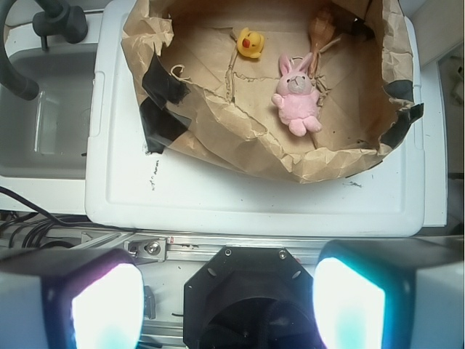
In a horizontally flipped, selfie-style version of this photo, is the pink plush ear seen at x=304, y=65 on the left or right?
left
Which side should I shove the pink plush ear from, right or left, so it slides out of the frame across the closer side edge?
left
